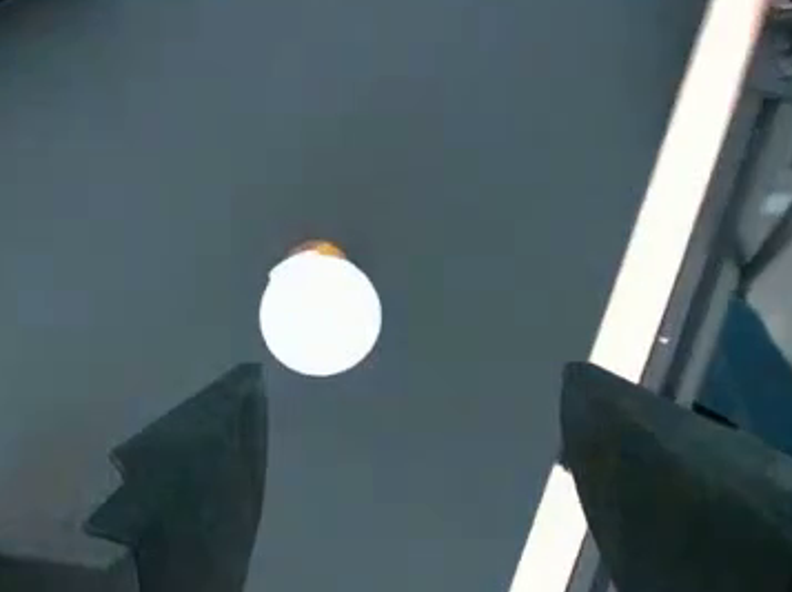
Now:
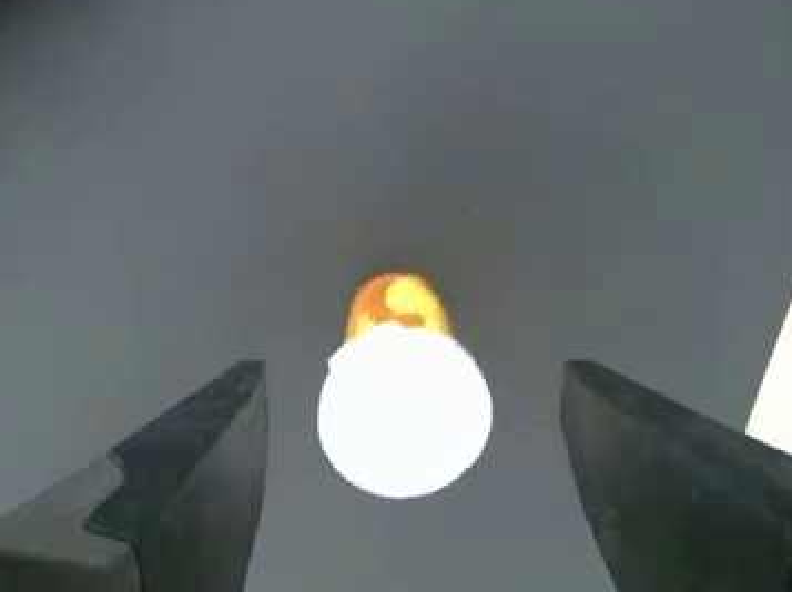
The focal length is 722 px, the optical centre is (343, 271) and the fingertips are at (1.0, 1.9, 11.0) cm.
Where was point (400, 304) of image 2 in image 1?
[318, 253]
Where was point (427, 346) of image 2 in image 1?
[336, 271]
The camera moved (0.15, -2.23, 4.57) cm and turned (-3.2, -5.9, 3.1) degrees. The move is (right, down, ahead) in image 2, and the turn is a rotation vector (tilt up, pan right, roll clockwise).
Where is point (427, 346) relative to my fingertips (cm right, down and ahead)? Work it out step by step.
In image 1: (336, 271)
Lens distortion: small
With the camera's turn undone = (336, 271) rotated by (3.2, 5.9, -3.1) degrees = (409, 229)
Disparity in y = 229 - 346 = -117 px
Pixels from centre = 229 - 271 = -42 px
Depth = (focal length * move down - pixels from centre * move ahead) / disparity = (722 * (-2.23) - (-42) * 4.57) / (-117) = (-1610.06 - (-191.94)) / (-117) = -1418.12 / (-117) = 12.1 cm
Right of the camera = (x - centre x) * depth / focal length = (427 - 343) * 12.1 / 722 = 1.4 cm
Down from the camera = (y - centre y) * depth / focal length = (346 - 271) * 12.1 / 722 = 1.3 cm
Offset = (right, down, depth) - fingertips = (1.4, 1.3, 12.1) - (1.0, 1.9, 11.0) = (0.4, -0.6, 1.1) cm
Between the fingers? maybe
